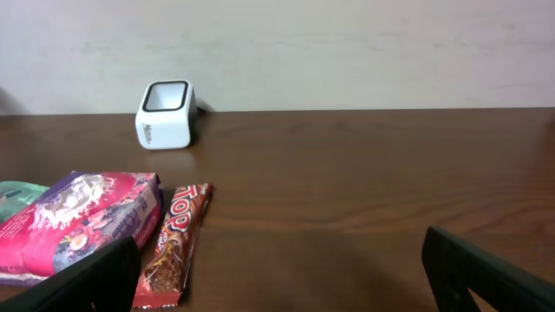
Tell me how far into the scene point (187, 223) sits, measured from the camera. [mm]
302

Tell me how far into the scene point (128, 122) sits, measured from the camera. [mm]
595

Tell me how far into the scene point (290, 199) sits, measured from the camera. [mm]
366

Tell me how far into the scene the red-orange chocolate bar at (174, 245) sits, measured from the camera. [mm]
273

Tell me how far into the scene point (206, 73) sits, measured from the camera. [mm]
582

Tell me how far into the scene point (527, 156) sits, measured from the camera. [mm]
432

